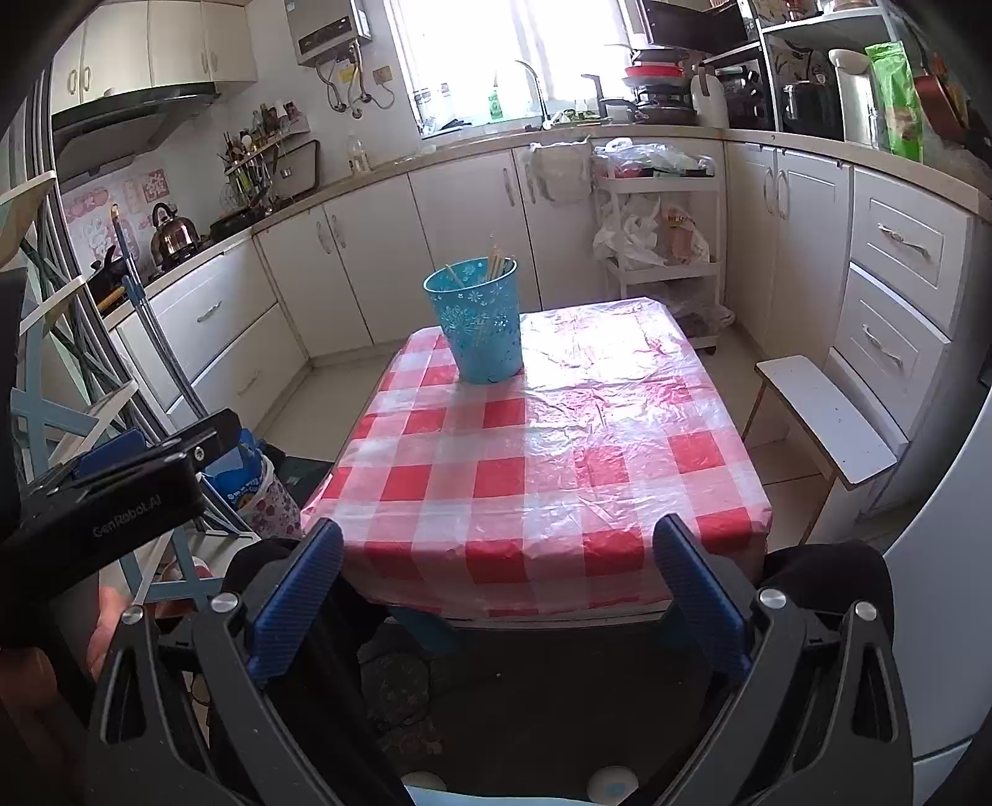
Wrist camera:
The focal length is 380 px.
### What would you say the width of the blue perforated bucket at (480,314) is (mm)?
Maybe 112 mm.

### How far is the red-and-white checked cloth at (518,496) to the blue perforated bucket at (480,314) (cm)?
I'd say 24.1 cm.

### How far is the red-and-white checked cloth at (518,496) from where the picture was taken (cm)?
39.2 cm or so.

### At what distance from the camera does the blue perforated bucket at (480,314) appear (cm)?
The blue perforated bucket at (480,314) sits about 48.8 cm away.

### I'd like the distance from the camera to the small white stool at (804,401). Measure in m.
0.602 m, roughly.

